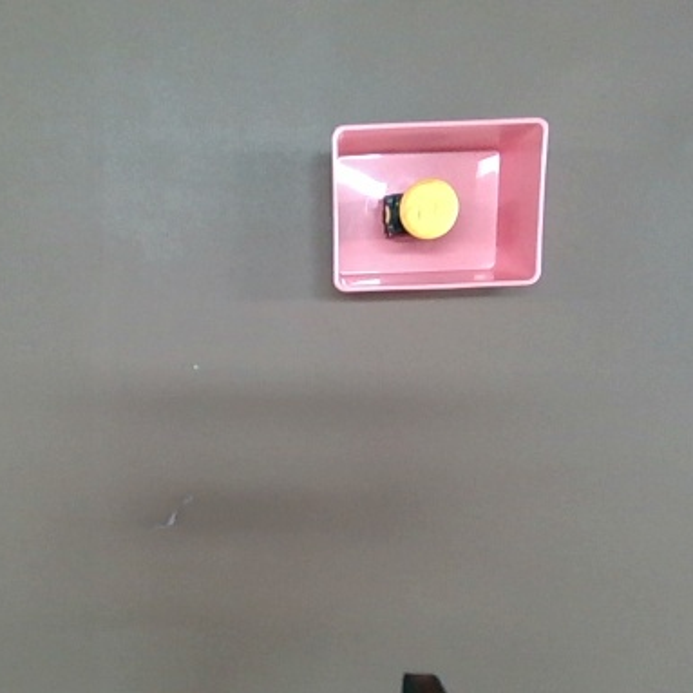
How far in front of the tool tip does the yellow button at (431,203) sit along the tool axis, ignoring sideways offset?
31.8 centimeters

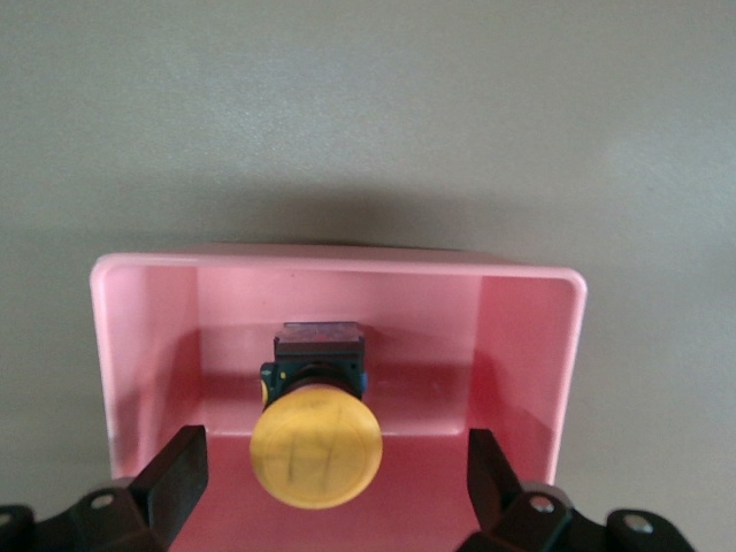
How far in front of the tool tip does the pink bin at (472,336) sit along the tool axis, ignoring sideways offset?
4.9 centimeters

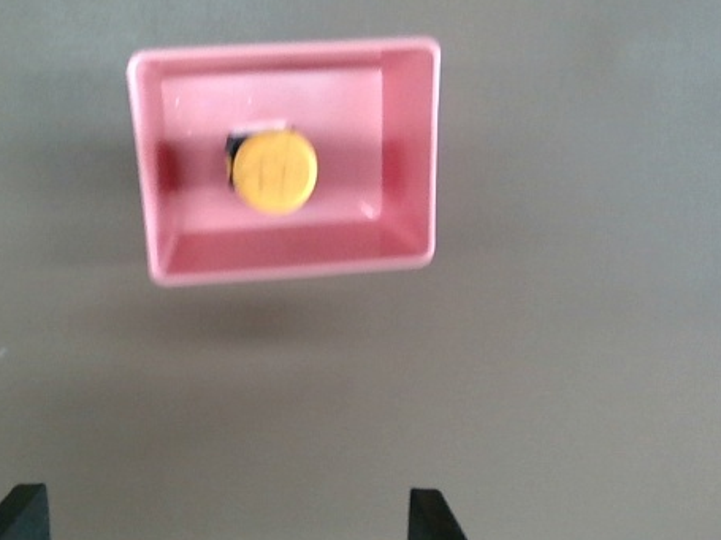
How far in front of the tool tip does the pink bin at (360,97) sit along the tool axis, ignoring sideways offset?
20.4 centimeters

